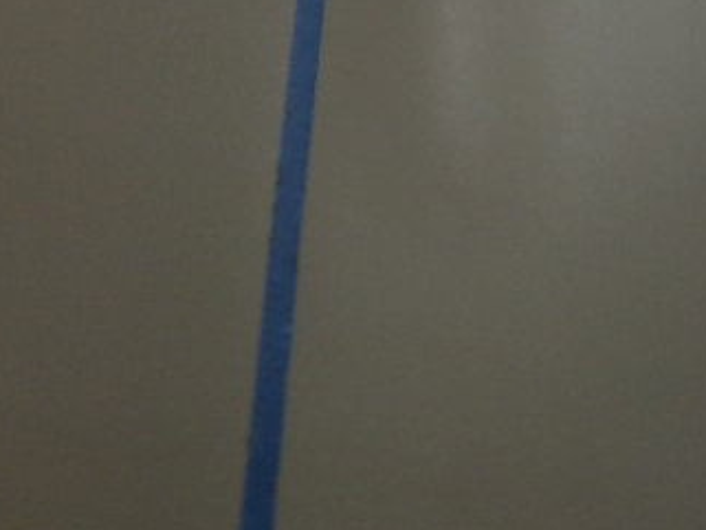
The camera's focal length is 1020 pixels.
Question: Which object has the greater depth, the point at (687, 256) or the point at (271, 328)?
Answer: It would be the point at (687, 256).

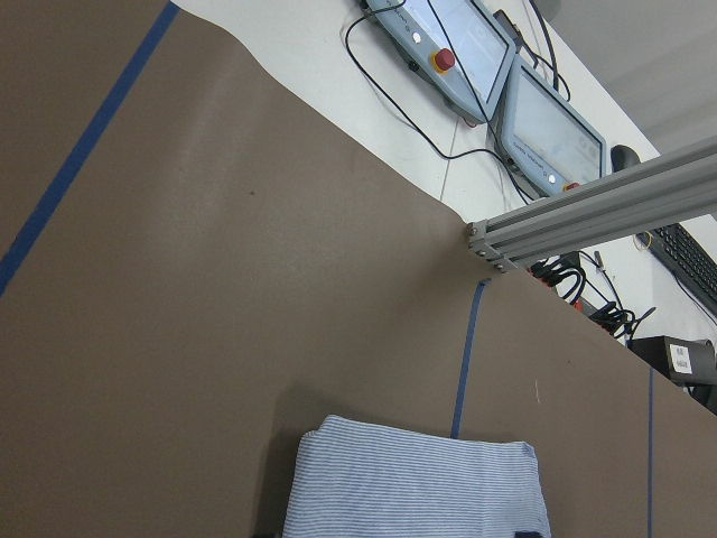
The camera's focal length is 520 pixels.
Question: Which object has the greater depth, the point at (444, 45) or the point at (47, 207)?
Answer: It would be the point at (444, 45).

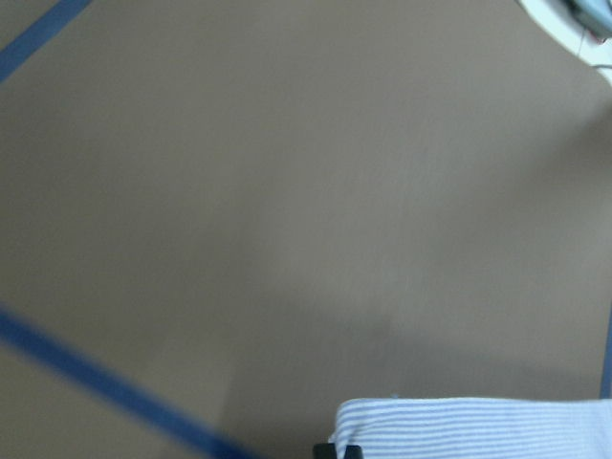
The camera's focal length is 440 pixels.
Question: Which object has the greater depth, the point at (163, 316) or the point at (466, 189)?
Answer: It would be the point at (466, 189).

